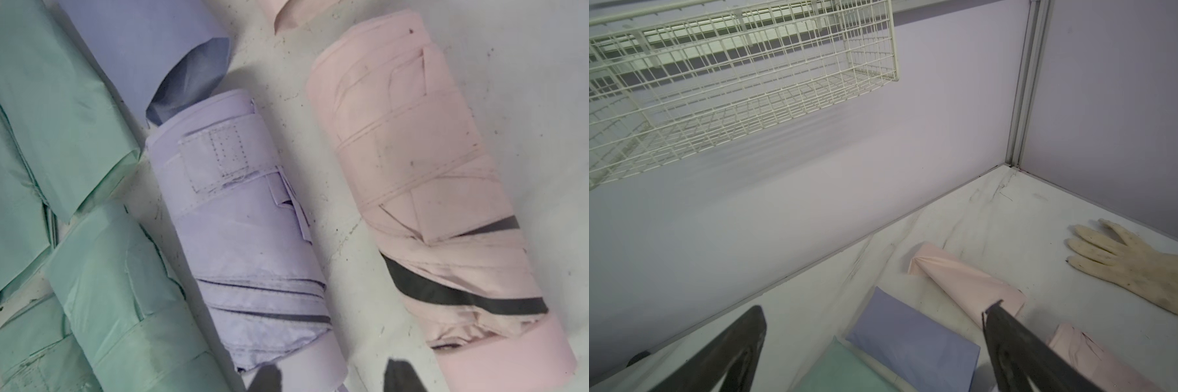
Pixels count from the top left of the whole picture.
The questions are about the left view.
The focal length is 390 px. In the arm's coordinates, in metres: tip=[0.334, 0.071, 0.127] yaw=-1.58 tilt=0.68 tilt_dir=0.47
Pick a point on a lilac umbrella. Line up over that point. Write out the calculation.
Lilac umbrella: pixel (239, 231)
Spot straight below the gripper: (410, 299)
Offset right in the image ≈ -0.079 m
Offset up in the image ≈ 0.031 m
Image right, in the arm's axes = (cos(yaw), sin(yaw)) = (cos(-1.58), sin(-1.58)) = (-0.009, -1.000)
Image up, in the arm's axes = (-sin(yaw), cos(yaw)) = (1.000, -0.009)
Move = offset right × image right + offset up × image up = -0.079 × (-0.009, -1.000) + 0.031 × (1.000, -0.009) = (0.032, 0.079) m
Target = tip + move = (0.334, 0.071) + (0.032, 0.079) = (0.366, 0.150) m
Length of the move = √(0.032² + 0.079²) = 0.085 m
Lined up before moving (within 0.02 m)? 0.085 ≥ 0.02, so no
